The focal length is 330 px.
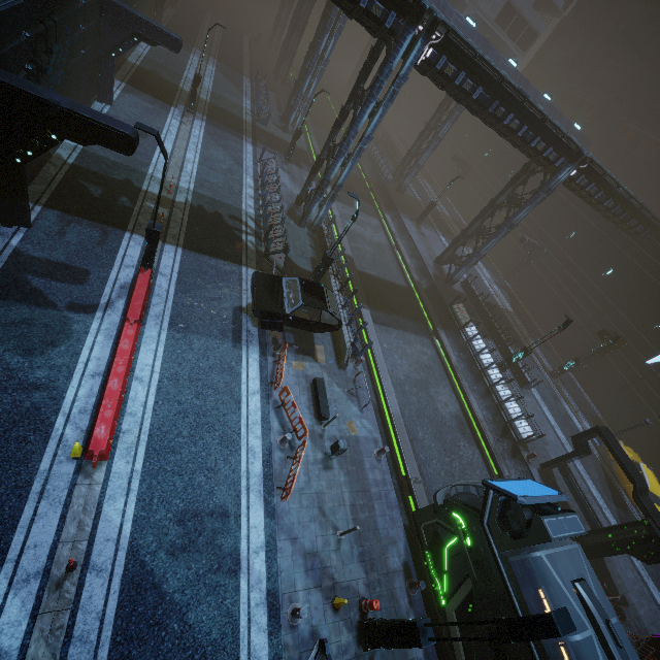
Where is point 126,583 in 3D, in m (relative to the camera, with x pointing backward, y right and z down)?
(-7.66, -4.73, 5.88)

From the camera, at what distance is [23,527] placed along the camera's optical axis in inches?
291

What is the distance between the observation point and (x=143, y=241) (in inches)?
561

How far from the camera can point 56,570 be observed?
23.7 ft

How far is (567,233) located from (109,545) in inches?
1629

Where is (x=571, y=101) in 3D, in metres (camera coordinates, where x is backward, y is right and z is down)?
(-50.00, 36.64, -34.61)

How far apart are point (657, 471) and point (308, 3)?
55479 mm

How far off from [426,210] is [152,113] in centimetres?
2450

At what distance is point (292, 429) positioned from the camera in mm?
12273

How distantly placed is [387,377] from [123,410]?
11.9m

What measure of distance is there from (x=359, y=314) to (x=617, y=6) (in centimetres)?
6615

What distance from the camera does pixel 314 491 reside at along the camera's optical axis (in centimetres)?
1124

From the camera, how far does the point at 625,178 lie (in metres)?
42.7

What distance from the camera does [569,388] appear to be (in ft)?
91.3

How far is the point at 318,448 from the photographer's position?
12336 mm

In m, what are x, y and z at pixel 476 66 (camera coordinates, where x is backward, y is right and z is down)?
(-15.95, 7.10, -12.73)

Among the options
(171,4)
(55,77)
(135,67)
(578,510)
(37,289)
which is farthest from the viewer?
(171,4)

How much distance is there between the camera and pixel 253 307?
42.6 feet

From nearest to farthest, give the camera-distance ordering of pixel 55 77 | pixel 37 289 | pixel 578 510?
pixel 37 289
pixel 55 77
pixel 578 510

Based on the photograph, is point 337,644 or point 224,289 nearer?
point 337,644

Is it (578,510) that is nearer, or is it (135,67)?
(578,510)

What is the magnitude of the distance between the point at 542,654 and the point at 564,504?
12.4 metres
